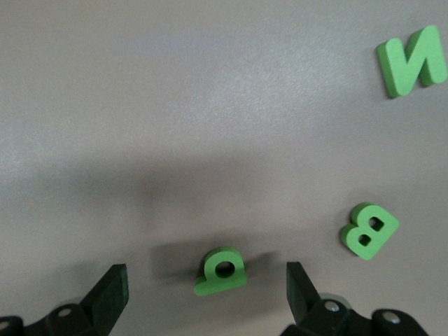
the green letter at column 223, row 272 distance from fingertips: 1.0 centimetres
